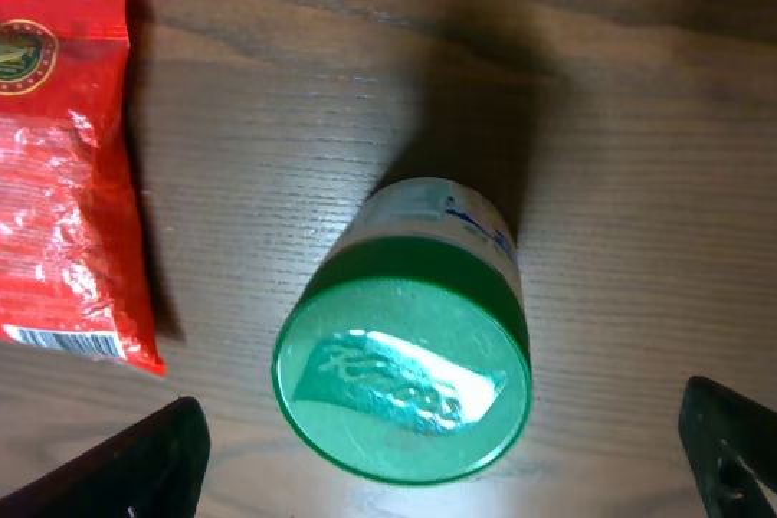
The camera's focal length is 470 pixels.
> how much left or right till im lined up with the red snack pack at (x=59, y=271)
left 142 mm
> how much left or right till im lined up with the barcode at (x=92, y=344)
left 143 mm
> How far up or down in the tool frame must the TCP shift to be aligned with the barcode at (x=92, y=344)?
down 43 mm
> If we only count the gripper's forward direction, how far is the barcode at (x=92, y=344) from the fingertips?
around 89 mm
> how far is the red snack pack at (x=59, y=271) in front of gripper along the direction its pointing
around 85 mm
